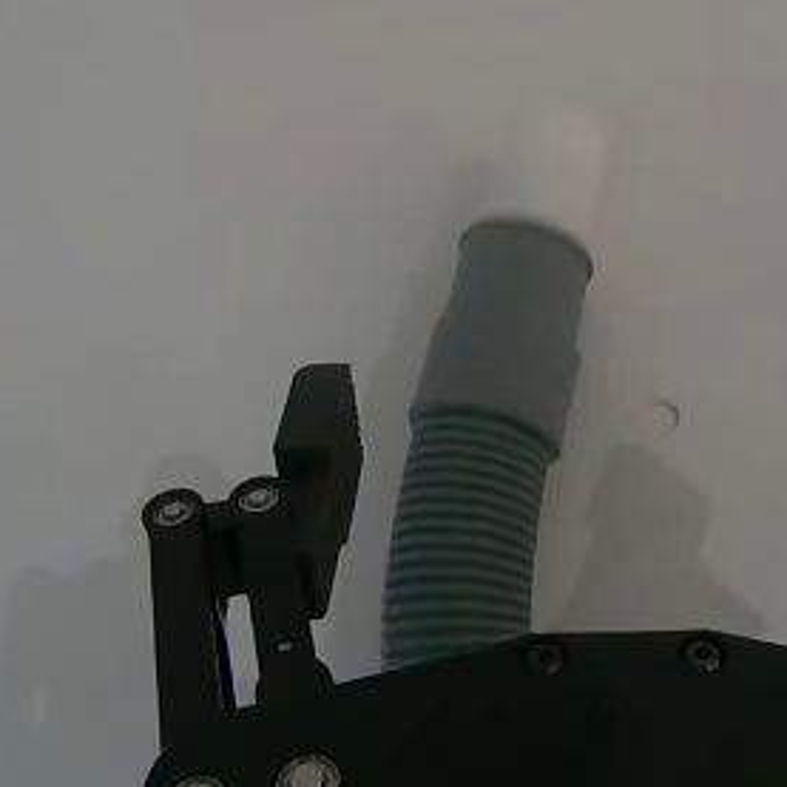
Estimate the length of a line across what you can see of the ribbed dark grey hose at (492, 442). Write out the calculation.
Physical span ≈ 2.4 cm
Edges: (409, 426), (557, 455)
Span in pixels = sqrt((557 - 409)^2 + (455 - 426)^2) = 151 px
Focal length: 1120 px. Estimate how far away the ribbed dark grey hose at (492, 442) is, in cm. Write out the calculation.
Distance from the camera = focal length * physical span / span in pixels = 1120 * 2.4 / 151 = 17.8 cm
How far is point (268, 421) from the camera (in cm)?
20.4
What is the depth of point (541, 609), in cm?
18.3
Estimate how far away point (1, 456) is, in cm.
19.6
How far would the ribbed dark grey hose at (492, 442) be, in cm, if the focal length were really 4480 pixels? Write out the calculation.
Distance from the camera = focal length * physical span / span in pixels = 4480 * 2.4 / 151 = 71.2 cm
